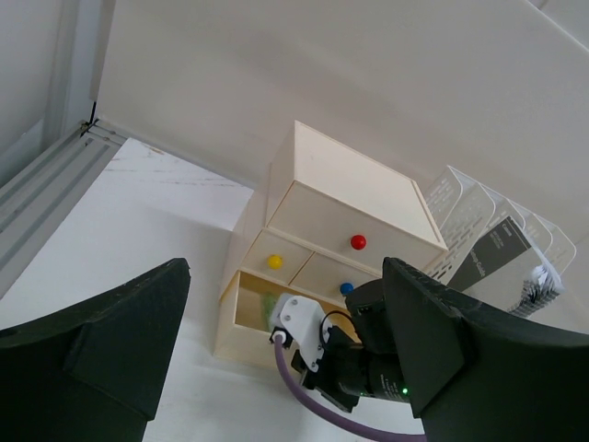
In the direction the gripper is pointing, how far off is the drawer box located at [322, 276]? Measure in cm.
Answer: Approximately 17.5 cm.
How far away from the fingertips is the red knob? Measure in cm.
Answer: Approximately 30.6 cm.
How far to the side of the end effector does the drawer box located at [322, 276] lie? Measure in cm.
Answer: 4.1 cm to the right.
